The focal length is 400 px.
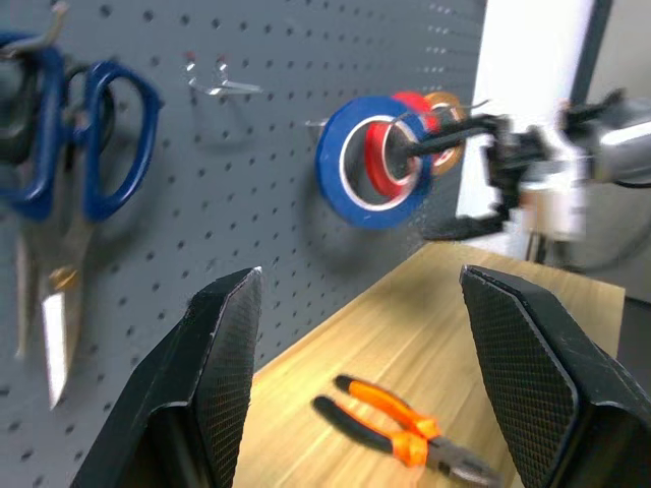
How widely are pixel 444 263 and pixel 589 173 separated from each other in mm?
308

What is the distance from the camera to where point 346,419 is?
0.33 meters

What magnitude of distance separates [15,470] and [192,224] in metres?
0.18

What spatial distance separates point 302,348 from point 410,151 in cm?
22.8

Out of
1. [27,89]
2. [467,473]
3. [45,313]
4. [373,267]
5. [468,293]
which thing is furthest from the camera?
[373,267]

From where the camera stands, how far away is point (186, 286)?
298 mm

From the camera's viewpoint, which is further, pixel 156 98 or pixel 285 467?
pixel 285 467

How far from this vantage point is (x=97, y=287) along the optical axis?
24.3 centimetres

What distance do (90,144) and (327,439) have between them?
0.894 feet

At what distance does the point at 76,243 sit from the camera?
19.4cm

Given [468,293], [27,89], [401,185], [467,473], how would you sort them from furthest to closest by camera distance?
[401,185], [467,473], [27,89], [468,293]

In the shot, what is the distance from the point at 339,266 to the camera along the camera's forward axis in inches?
18.15

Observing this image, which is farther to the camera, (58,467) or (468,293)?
(58,467)

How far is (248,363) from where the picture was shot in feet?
0.29

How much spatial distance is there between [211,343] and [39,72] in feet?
0.55

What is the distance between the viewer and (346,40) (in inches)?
14.51

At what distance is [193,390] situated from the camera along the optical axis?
0.201 ft

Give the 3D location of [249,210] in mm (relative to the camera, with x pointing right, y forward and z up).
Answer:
(-61, 327, 29)

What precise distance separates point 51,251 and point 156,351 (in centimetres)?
15.2

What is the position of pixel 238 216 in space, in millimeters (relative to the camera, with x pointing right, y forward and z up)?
(-68, 320, 24)

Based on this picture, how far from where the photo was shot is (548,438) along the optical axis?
2.60 inches

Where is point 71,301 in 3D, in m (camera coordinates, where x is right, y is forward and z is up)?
(-0.127, 0.200, -0.028)

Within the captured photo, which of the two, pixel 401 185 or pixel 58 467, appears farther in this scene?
pixel 401 185
